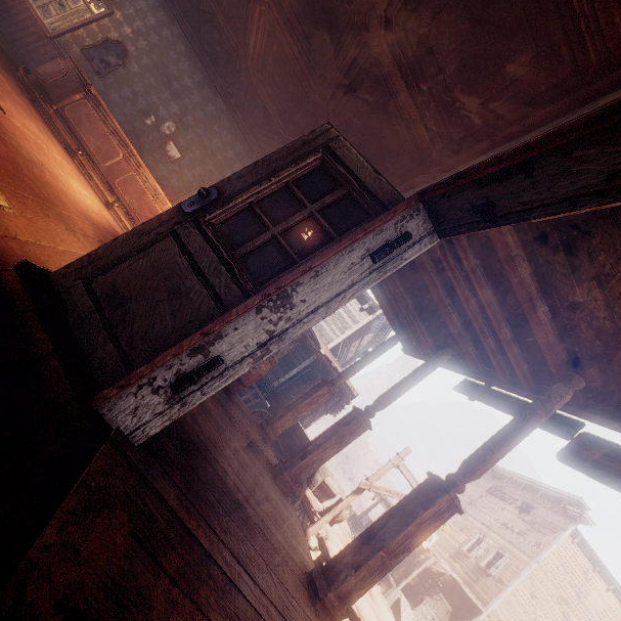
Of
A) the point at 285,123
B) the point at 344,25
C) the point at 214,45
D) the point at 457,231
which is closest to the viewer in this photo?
the point at 457,231

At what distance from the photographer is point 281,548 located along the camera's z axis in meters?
3.05

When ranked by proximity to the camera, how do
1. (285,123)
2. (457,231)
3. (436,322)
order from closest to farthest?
(457,231)
(436,322)
(285,123)

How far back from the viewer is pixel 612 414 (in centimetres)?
374

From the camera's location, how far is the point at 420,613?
17.4 metres

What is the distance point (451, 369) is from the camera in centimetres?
622

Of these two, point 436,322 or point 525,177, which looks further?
point 436,322

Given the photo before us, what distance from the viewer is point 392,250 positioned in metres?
2.02

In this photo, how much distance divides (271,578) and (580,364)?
388 cm

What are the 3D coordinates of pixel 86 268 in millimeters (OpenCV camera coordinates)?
(-1409, -264, 2041)

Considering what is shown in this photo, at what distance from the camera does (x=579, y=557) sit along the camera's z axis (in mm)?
18642

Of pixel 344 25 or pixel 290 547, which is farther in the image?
pixel 344 25

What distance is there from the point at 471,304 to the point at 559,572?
23169 mm

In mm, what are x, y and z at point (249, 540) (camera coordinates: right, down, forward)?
(-459, 1721, 2428)

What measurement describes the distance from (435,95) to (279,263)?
2.62m

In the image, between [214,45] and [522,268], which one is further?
[214,45]

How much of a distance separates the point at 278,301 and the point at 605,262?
308cm

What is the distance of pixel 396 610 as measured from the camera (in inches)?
673

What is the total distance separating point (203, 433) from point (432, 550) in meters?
20.8

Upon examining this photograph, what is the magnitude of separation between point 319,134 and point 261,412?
8.40 metres

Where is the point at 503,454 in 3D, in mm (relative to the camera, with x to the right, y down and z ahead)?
(2041, 1523, 3475)

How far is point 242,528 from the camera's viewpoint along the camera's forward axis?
8.10 ft

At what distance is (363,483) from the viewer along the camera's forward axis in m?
6.91
